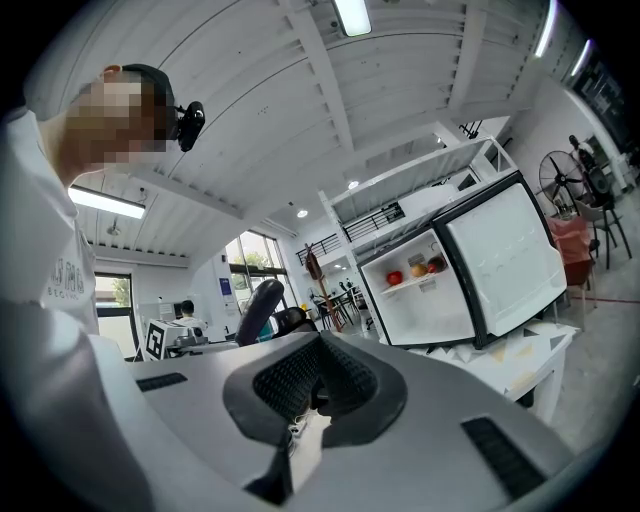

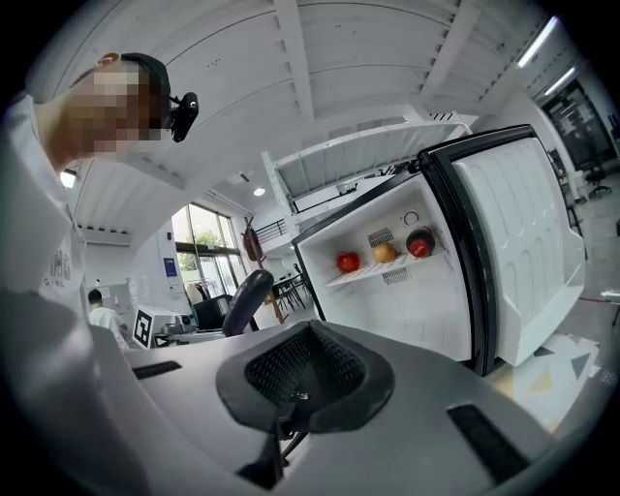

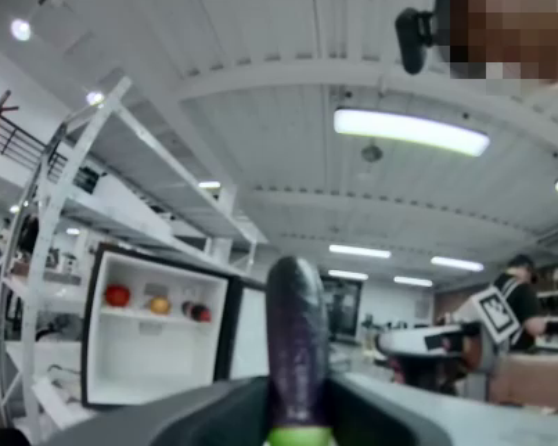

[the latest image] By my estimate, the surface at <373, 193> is 2.9 meters from the camera.
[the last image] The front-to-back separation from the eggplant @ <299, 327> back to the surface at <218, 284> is 0.6 meters.
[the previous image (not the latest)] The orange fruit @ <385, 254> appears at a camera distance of 0.4 meters.
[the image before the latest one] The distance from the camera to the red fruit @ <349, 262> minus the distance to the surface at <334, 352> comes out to 0.4 meters.
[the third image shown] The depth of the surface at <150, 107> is 2.9 meters.
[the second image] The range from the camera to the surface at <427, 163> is 0.2 meters.
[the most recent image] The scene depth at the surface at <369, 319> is 5.5 meters.
